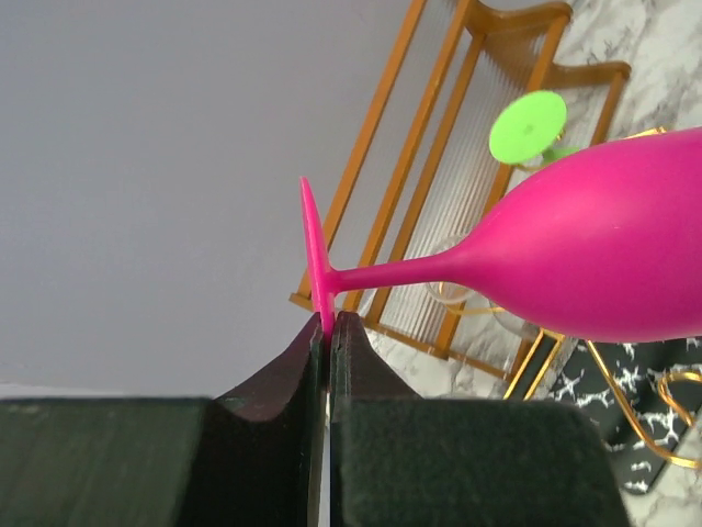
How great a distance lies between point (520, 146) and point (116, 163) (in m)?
0.463

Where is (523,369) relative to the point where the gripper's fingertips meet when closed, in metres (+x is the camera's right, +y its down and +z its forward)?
(0.142, 0.061, 0.193)

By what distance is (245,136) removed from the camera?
588 millimetres

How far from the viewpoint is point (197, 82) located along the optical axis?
0.528 meters

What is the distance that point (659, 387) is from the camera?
47.6 cm

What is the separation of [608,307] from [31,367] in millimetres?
690

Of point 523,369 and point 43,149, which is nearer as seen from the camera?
point 523,369

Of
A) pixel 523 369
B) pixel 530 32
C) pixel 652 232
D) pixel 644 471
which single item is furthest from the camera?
pixel 530 32

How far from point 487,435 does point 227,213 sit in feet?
2.081

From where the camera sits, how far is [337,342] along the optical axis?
0.112 metres

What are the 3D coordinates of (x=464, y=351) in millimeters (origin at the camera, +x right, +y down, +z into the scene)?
(175, 132, 688)

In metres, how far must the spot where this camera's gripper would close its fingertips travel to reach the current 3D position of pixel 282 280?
0.599

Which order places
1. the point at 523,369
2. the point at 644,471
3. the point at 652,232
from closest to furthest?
the point at 652,232 → the point at 523,369 → the point at 644,471

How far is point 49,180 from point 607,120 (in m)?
0.748

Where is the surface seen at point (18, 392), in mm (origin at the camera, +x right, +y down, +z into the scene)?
(-449, 164, 566)

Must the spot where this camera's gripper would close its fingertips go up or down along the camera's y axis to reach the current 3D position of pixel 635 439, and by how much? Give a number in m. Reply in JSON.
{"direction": "down", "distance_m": 0.176}

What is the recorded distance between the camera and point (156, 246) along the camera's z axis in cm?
59.5

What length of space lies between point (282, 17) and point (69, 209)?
14.02 inches

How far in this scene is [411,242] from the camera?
0.642 m

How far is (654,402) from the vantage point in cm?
48.6

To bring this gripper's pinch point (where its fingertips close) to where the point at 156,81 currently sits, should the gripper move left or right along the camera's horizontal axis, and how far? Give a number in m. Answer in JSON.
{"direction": "left", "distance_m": 0.228}

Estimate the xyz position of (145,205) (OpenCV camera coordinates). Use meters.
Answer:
(-0.276, -0.083, 0.562)

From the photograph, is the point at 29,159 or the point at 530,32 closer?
the point at 29,159

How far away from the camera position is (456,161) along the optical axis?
65.6cm

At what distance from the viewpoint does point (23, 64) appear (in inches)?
17.30

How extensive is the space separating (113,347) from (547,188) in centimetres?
65.5
